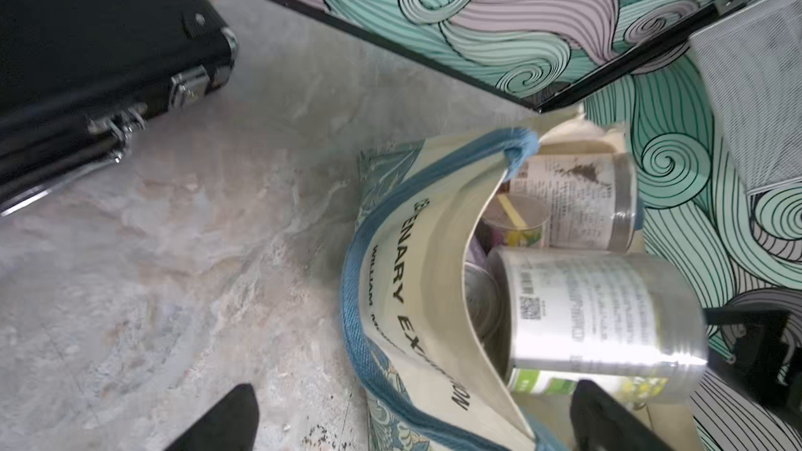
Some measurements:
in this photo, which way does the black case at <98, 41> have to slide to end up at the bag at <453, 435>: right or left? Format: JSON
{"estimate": "right"}

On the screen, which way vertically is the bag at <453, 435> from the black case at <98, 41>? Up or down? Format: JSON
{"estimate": "down"}

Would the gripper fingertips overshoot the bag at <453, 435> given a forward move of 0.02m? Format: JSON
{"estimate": false}

